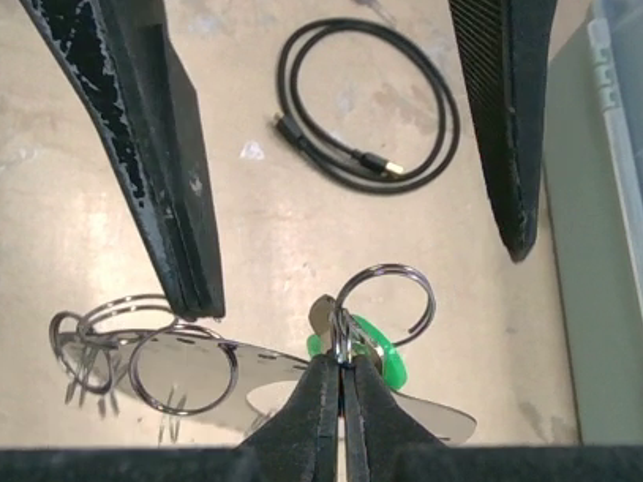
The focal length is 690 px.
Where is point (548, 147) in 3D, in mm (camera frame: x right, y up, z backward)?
(196, 80, -580)

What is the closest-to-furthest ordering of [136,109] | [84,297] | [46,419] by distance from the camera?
1. [136,109]
2. [46,419]
3. [84,297]

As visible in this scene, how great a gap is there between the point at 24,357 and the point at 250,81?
0.817ft

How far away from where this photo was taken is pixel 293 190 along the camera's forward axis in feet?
1.62

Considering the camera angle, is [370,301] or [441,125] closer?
[370,301]

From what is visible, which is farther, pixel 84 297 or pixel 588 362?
pixel 588 362

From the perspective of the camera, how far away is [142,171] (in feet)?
0.38

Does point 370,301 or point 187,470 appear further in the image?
point 370,301

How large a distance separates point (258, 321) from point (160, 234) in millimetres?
330

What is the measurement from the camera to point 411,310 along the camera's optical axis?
490 millimetres

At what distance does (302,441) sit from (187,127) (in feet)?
0.25

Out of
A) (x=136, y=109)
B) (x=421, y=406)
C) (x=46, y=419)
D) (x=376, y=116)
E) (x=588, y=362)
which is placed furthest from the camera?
(x=376, y=116)

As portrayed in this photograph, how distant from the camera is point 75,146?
1.467 feet

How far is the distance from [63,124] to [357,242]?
21.3 centimetres

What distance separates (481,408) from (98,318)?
0.26m

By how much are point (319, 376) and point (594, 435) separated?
16.77 inches

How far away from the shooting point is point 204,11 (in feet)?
1.72

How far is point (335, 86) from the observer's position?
0.54 metres

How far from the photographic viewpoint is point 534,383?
506 mm

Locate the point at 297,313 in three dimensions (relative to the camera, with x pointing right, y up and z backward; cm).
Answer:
(-1.5, -4.8, -45.9)

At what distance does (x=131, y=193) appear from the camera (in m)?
0.12

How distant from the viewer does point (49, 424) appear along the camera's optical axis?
383mm

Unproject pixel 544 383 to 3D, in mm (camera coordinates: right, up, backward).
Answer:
(167, -106, -508)
